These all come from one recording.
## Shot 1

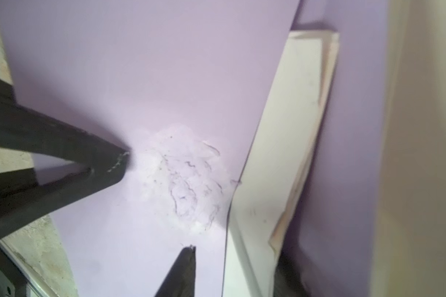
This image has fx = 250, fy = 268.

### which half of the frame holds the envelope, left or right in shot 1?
left

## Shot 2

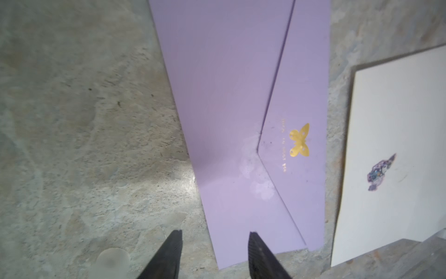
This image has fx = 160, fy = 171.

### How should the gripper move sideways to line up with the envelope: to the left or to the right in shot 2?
right

